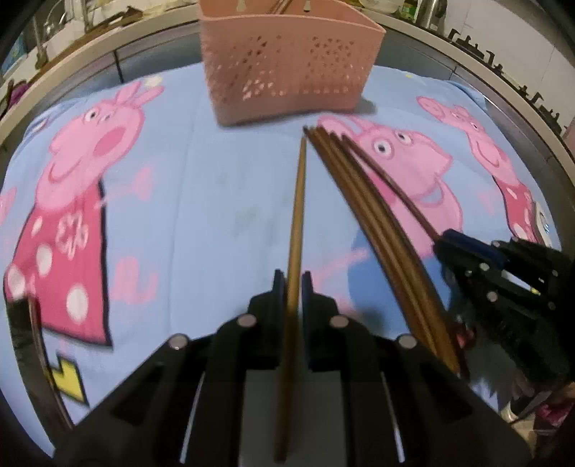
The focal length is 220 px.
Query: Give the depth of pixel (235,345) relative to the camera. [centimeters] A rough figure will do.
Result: About 6 centimetres.
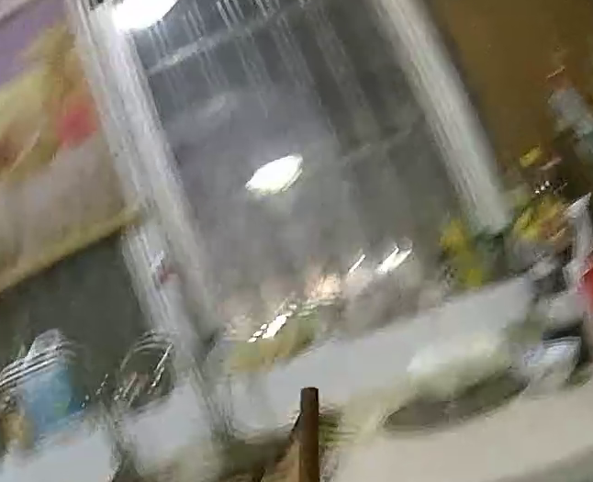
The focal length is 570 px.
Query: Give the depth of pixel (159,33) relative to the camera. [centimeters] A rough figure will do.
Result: About 145 centimetres.
